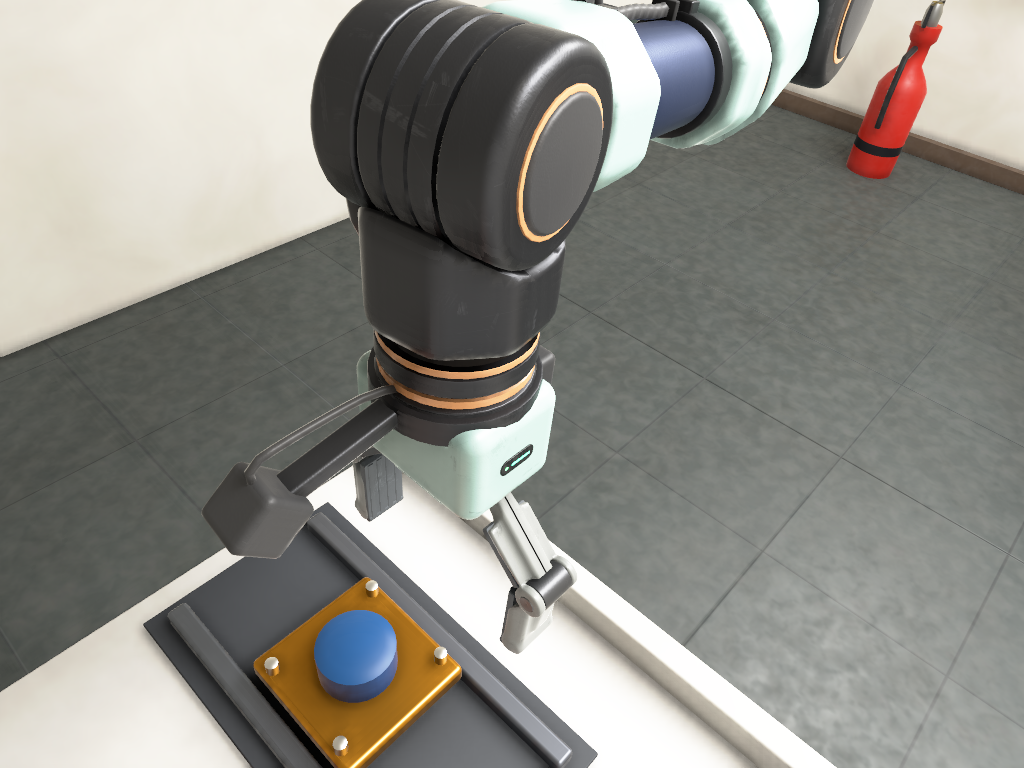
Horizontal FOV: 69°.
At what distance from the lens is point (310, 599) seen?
51.8 cm

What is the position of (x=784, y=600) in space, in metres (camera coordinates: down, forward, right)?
(0.469, 1.613, 0.590)

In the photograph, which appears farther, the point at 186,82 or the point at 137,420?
the point at 186,82

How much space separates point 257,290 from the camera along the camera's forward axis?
230.1cm

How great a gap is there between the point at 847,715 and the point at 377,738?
131.3 centimetres

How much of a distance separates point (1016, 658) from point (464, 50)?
184.1 centimetres

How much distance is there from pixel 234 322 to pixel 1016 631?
2103 mm

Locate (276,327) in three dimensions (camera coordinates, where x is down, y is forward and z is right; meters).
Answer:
(-0.165, 2.175, -0.687)

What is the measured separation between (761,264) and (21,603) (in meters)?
2.35

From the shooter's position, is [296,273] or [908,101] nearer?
[296,273]

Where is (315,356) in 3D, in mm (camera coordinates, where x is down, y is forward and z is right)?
(-77, 2092, -552)

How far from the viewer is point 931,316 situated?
246.8 centimetres

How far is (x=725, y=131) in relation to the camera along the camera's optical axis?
373 mm

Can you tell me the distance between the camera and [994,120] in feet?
10.51

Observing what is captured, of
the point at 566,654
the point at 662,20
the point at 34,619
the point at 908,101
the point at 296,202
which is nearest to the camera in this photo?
the point at 662,20

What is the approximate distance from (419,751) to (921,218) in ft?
10.41

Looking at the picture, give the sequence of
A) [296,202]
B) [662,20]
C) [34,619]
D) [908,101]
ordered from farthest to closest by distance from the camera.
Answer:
[908,101] → [296,202] → [34,619] → [662,20]

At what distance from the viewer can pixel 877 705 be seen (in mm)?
1451

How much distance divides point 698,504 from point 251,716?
58.31 inches

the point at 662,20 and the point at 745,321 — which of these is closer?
the point at 662,20

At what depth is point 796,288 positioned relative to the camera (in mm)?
2534

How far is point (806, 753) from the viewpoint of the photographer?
1.454 ft

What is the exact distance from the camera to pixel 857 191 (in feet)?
10.24
